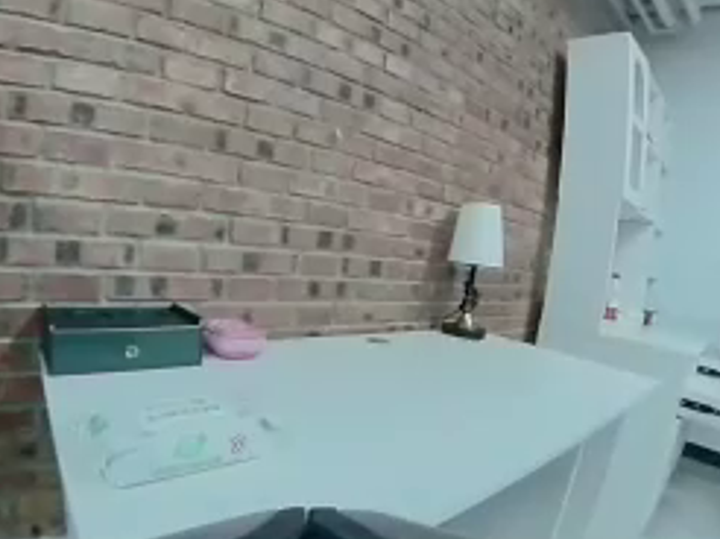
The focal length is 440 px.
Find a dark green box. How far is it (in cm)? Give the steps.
Location: (121, 341)
Opposite edges: (41, 342), (202, 334)
Span in the image = sqrt((202 - 41)**2 + (342 - 334)**2) = 161 px
True span ~ 25.8 cm
Depth = focal length * true span / span in the image = 440 * 25.8 / 161 = 70.5 cm
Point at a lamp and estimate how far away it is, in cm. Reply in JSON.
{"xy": [475, 241], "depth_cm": 126.6}
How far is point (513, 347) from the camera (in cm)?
124.9
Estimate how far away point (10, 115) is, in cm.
62.8
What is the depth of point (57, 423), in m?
0.476
